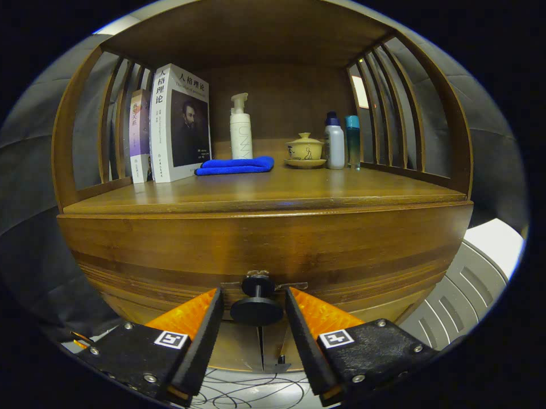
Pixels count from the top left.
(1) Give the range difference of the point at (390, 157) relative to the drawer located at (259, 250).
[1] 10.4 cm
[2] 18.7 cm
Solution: [2]
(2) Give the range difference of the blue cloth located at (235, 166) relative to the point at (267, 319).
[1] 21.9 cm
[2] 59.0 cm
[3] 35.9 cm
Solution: [1]
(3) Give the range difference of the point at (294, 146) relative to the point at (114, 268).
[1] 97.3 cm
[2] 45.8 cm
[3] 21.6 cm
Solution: [3]
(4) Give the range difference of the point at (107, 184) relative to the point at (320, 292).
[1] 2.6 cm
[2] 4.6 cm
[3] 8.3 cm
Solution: [3]
